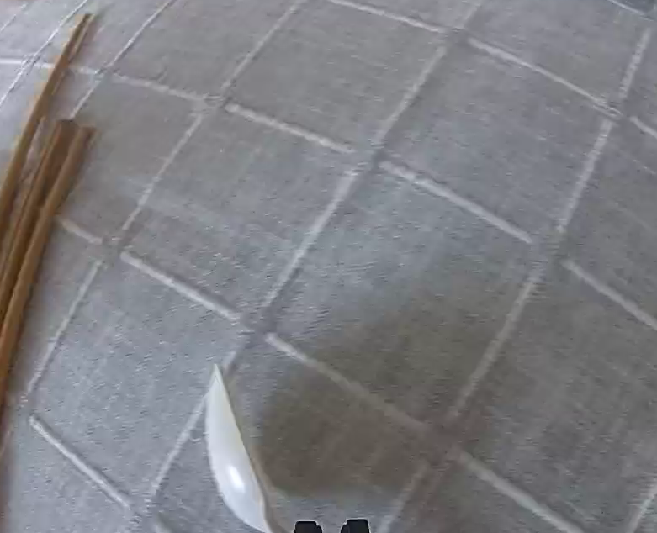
distance from camera to the point at (633,519)? Answer in a sentence.
Answer: The depth is 12cm.
Depth-wise, the point at (82,211) or the point at (346,281): which comes first? Answer in a sentence.
Answer: The point at (346,281) is in front.
Give the depth of the point at (610,475) relative to the camera. Answer in a sentence.
Answer: It's 13cm away.
Find the depth of the point at (72,26). Tell me briefly.
Answer: Close to 25cm.
From the viewpoint of this shot, is the point at (527,42) under 10cm away? True or false?
Answer: false
